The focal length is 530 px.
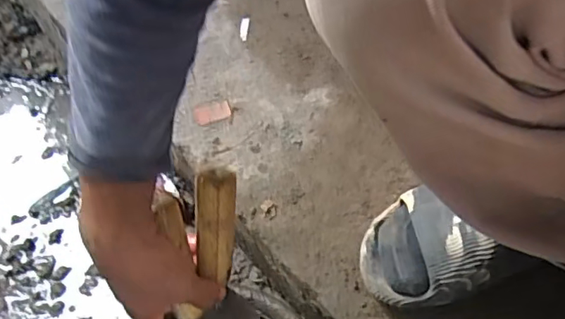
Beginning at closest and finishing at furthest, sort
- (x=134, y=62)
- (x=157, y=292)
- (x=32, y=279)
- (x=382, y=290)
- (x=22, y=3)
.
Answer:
(x=134, y=62) → (x=157, y=292) → (x=382, y=290) → (x=32, y=279) → (x=22, y=3)

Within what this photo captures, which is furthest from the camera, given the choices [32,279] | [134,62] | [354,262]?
[32,279]

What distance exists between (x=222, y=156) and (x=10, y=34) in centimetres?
84.0

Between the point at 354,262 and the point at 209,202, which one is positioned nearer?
the point at 209,202

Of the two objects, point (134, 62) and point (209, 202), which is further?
point (209, 202)

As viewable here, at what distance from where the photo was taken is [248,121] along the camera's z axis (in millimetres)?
696

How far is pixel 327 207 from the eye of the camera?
0.606 meters

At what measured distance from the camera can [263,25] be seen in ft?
2.738

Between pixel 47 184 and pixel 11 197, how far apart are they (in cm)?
6.8

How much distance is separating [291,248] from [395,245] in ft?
0.383

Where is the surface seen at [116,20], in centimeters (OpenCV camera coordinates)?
(-9.6, -8.0, 31.3)

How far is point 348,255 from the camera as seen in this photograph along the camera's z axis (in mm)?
568

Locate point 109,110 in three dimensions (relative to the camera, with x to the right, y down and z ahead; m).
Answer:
(-0.110, -0.031, 0.342)

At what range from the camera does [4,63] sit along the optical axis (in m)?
1.203

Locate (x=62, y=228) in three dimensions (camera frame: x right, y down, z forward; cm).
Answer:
(-37.5, 11.7, 90.3)

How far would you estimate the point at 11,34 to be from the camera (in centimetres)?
123.9

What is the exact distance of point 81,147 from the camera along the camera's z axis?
357 millimetres

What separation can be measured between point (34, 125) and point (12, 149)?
67mm

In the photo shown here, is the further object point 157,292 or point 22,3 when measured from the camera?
point 22,3

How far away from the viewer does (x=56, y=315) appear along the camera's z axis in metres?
0.810

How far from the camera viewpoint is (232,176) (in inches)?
17.73

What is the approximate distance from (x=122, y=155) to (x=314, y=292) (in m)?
0.280

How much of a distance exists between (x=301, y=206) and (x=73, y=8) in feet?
1.168
